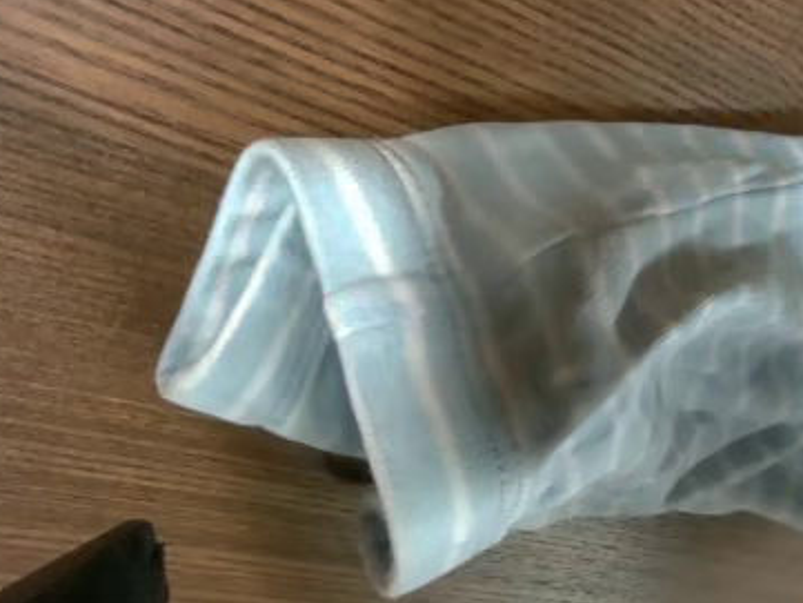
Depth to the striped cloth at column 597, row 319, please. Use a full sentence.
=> Along the camera's viewing axis, the striped cloth is 13.9 cm out.
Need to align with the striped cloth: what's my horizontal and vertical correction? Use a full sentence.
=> The gripper is lined up with the striped cloth once it moves 1.9 cm right and 0.8 cm up.
